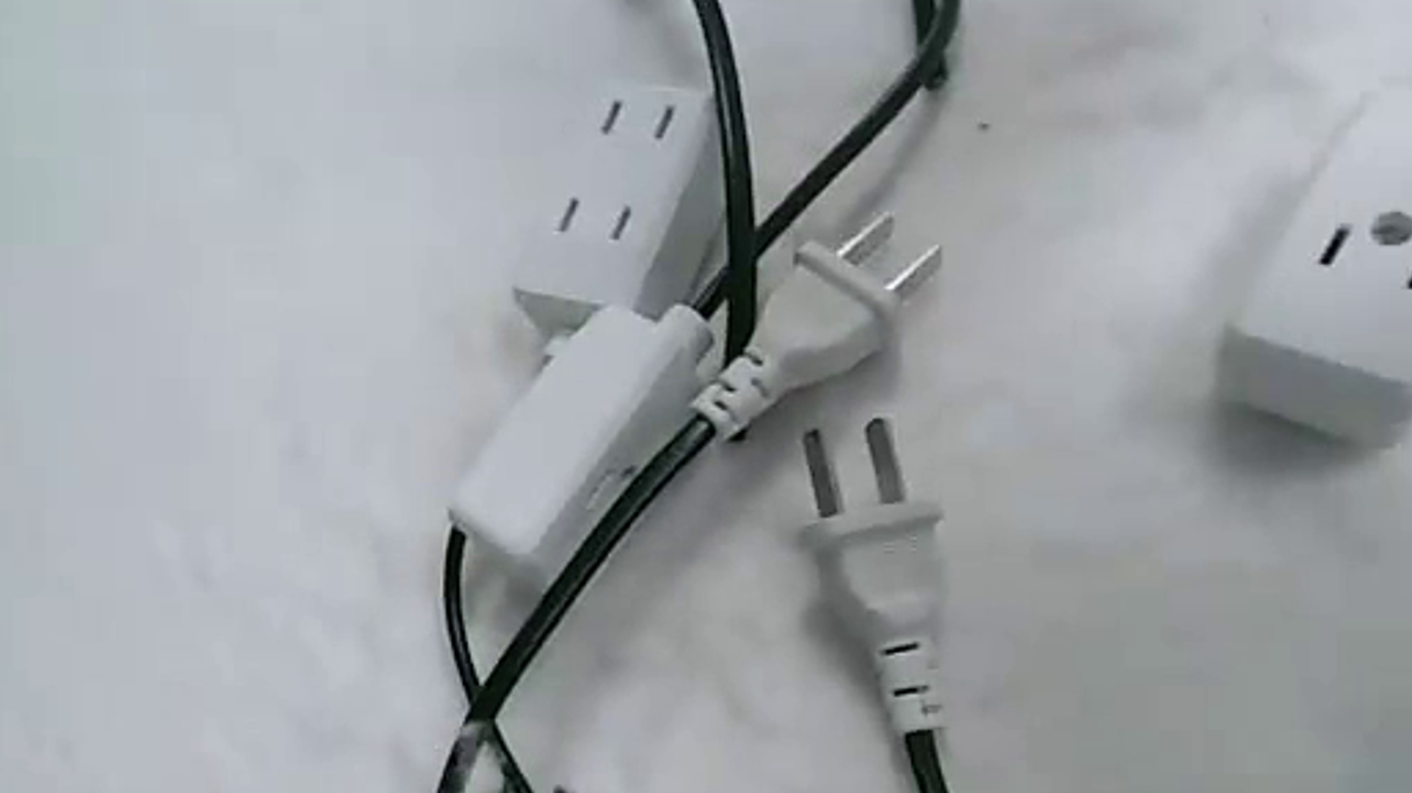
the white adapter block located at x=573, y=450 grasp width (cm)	2.1
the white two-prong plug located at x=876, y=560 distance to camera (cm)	19.8
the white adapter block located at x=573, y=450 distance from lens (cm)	19.3
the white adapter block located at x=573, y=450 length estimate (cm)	5.1
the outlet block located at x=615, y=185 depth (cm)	21.8
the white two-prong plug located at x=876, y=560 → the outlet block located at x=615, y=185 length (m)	0.079
